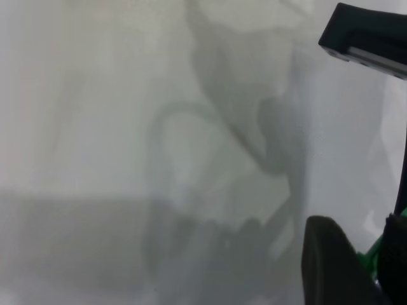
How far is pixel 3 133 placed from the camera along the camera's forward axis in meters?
0.167

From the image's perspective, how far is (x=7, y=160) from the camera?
0.165 m

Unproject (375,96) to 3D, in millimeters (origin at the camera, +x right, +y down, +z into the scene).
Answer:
(110, -40, 258)

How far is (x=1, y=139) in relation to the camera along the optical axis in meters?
0.166

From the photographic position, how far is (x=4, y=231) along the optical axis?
0.160 metres

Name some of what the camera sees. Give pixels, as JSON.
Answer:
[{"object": "green slider", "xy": [371, 257]}]

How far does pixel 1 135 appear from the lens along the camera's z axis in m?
0.166

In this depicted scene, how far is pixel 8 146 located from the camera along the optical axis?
0.546 feet

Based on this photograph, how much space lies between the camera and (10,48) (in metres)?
0.175

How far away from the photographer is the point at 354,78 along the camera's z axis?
0.254m
